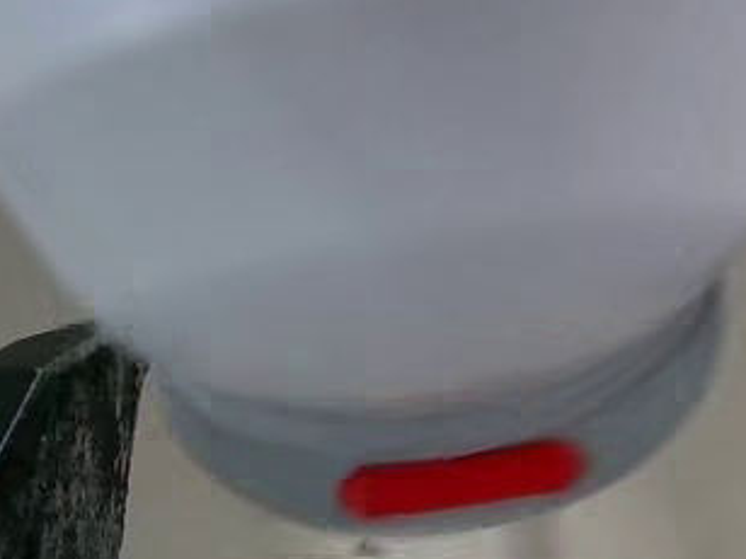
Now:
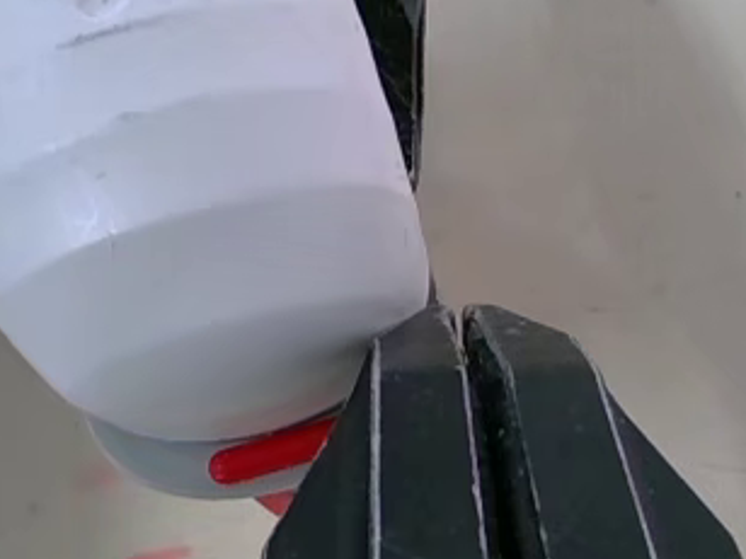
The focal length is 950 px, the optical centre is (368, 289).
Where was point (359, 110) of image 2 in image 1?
moved
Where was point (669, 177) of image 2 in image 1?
out of view
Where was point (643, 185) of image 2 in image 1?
out of view
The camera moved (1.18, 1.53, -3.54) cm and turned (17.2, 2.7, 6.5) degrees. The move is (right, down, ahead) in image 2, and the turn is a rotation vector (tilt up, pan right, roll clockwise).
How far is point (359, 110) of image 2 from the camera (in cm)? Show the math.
Match in image 1: it moved, so can't triangulate
Estimated depth ≈ 9.2 cm
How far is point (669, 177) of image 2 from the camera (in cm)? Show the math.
Match in image 1: out of view, so can't triangulate
Estimated depth ≈ 18.2 cm
